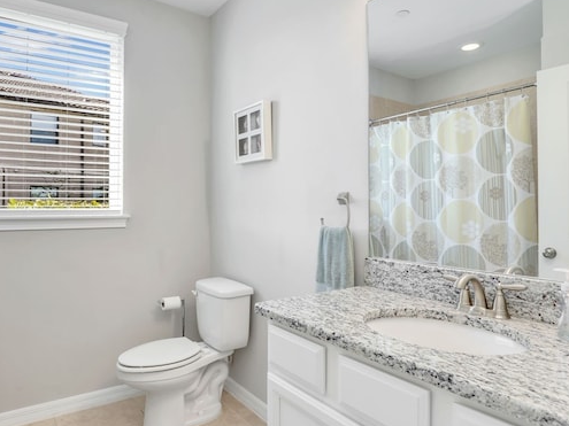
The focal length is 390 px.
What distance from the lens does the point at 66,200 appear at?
90.7 inches

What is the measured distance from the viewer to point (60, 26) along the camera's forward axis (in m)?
2.27

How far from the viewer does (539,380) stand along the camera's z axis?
778 millimetres

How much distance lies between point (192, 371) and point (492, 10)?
6.75ft

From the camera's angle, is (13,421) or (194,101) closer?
(13,421)

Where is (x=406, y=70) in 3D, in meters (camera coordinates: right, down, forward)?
(0.48, -0.56, 1.56)

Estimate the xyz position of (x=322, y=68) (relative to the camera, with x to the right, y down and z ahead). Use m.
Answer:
(0.18, -0.69, 1.86)

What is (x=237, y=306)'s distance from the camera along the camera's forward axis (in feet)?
7.48

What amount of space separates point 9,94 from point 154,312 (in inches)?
60.8

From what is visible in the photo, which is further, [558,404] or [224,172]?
[224,172]

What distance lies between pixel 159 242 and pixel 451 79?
1960 mm

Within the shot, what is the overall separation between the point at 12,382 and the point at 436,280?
2.28 meters

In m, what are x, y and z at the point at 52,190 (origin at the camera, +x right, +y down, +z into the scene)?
(-1.37, -0.14, 2.26)

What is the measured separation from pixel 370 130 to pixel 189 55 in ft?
5.42

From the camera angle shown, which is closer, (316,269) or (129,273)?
(316,269)

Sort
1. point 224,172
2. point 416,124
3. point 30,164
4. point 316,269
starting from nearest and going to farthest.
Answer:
point 416,124, point 316,269, point 30,164, point 224,172

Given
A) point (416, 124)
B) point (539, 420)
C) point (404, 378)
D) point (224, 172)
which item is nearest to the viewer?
point (539, 420)

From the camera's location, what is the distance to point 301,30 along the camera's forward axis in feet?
6.48

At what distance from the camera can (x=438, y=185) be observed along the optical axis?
1.45 m

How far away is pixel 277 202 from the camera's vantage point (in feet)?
7.08

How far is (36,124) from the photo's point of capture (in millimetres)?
2214

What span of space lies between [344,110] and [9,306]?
6.77 ft

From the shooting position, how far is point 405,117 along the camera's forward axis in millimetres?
1554
